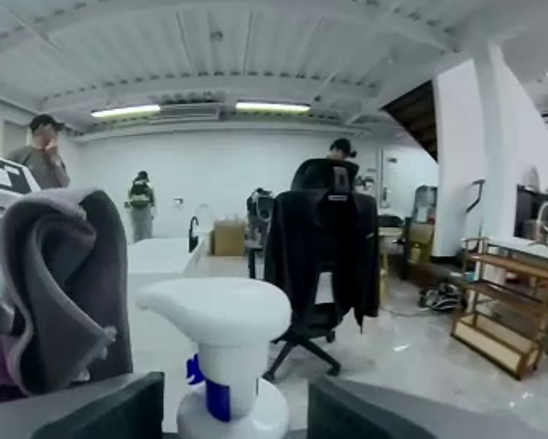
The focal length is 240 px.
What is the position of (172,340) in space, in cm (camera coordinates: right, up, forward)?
(-64.6, -77.9, 134.0)

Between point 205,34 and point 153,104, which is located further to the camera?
point 153,104

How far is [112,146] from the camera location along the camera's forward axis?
4.547 metres

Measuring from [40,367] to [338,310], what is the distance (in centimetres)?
125.0

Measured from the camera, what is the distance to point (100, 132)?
4338mm

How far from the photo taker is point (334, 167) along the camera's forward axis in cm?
104.0

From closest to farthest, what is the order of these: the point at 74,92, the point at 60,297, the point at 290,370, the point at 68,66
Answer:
the point at 60,297 → the point at 290,370 → the point at 68,66 → the point at 74,92

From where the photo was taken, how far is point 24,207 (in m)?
0.070

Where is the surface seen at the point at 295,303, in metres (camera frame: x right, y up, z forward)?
(0.108, -0.386, 1.084)

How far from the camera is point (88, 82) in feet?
9.229

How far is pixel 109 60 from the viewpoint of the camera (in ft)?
8.071

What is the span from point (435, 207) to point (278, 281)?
11.717 feet

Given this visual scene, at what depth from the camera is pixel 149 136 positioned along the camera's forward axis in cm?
465.3

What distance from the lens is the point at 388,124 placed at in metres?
4.903

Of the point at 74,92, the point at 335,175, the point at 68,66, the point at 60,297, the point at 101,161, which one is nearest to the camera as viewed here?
the point at 60,297

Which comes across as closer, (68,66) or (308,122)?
(68,66)

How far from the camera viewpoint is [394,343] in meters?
1.603

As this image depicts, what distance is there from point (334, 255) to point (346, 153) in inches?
56.79

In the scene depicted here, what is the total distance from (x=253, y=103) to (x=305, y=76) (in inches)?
34.89

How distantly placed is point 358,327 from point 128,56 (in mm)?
3936

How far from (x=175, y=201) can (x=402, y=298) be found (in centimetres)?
440.5

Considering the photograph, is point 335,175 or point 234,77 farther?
point 234,77

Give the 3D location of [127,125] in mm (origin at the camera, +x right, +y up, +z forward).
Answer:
(-2964, 2077, 4421)
